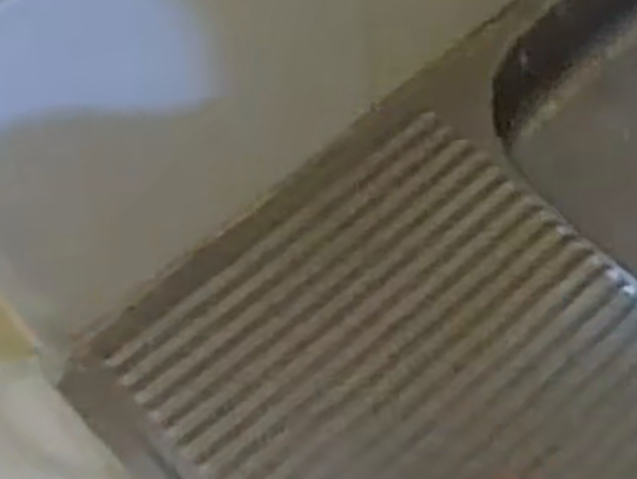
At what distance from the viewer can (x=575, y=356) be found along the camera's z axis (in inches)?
29.16

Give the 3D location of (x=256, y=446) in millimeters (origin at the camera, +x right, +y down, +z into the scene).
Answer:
(-40, 137, 727)

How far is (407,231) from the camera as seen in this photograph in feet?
2.622

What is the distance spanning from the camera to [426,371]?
756 mm

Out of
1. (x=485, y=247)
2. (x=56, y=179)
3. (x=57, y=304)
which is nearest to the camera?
(x=56, y=179)

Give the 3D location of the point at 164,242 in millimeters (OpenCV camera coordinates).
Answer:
(-101, 2, 749)

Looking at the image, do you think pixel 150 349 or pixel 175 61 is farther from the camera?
pixel 150 349

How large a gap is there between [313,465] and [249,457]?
4.2cm

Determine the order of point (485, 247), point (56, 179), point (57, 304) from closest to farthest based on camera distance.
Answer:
point (56, 179) < point (57, 304) < point (485, 247)

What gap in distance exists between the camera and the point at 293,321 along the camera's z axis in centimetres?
77.6

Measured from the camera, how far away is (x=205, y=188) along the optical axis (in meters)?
0.756

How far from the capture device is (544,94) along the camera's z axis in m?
0.958

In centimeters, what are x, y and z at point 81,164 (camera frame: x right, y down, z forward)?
(-13.3, -4.2, 64.8)

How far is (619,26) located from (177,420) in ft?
1.714

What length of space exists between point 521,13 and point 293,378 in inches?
13.44

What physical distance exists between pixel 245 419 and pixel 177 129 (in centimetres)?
19.4

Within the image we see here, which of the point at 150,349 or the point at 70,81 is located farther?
the point at 150,349

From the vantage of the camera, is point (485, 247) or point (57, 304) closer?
point (57, 304)

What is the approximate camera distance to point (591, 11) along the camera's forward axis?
948mm

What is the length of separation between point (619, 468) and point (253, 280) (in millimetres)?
288

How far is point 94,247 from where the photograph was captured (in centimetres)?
69.9

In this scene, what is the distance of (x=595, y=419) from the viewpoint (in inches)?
28.43

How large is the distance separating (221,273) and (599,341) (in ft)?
0.887
